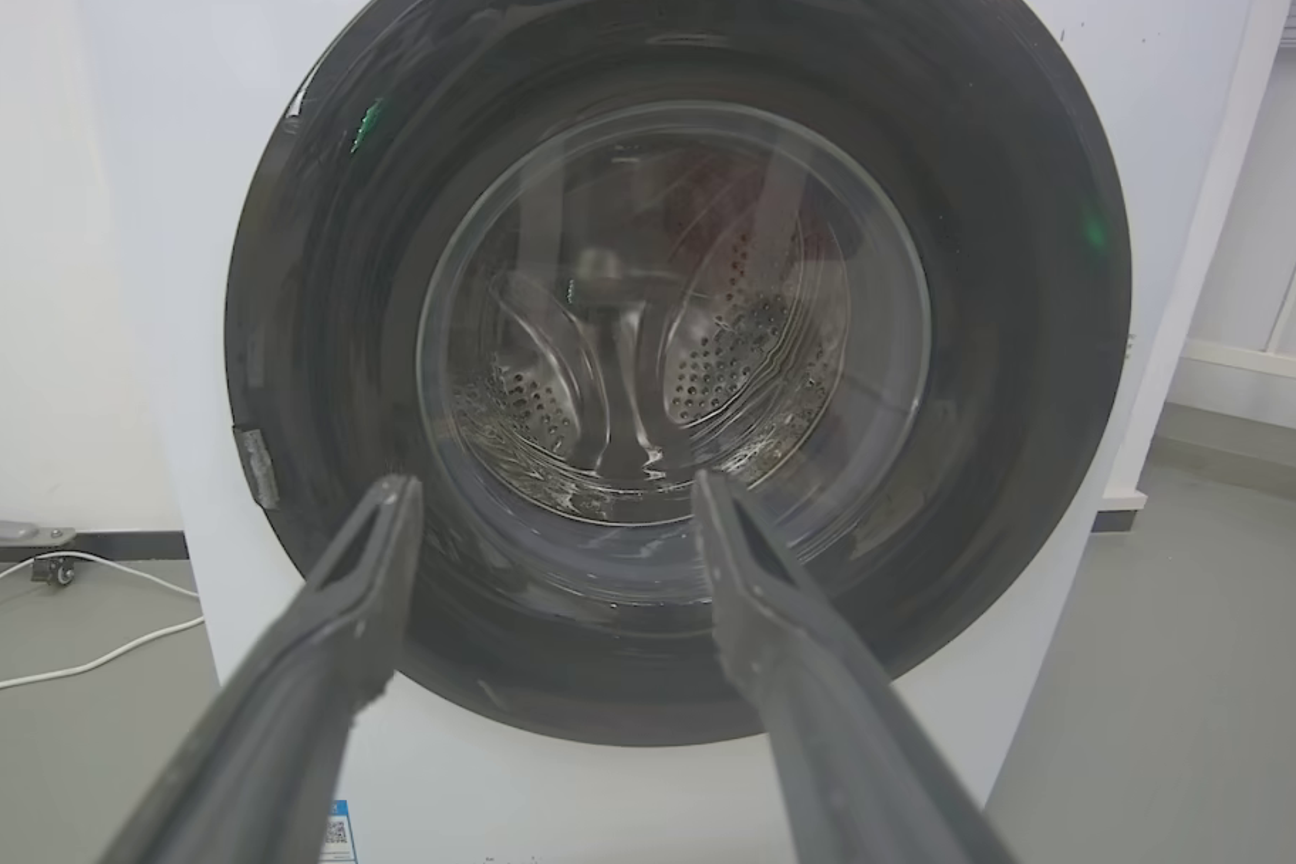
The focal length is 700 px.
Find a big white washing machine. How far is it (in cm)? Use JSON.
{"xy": [591, 226], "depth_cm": 40.7}
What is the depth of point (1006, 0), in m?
0.306
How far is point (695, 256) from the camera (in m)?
0.425
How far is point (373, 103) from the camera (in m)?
0.323
